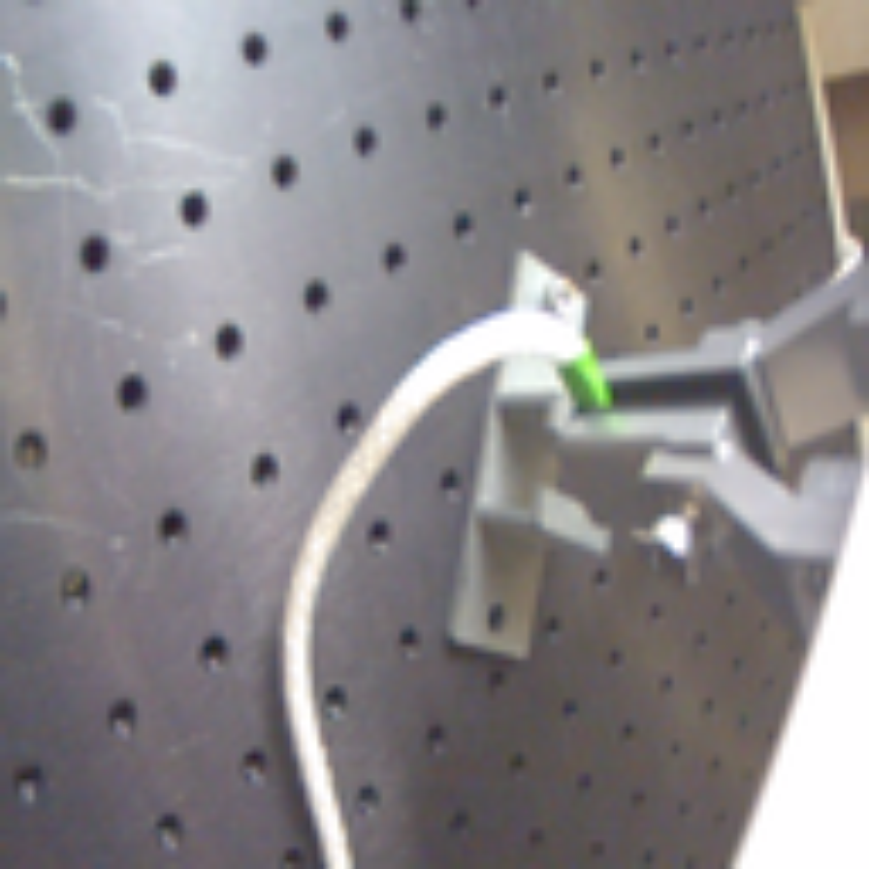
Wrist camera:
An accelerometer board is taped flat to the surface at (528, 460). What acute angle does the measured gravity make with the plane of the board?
87 degrees
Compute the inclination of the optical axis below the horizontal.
54 degrees
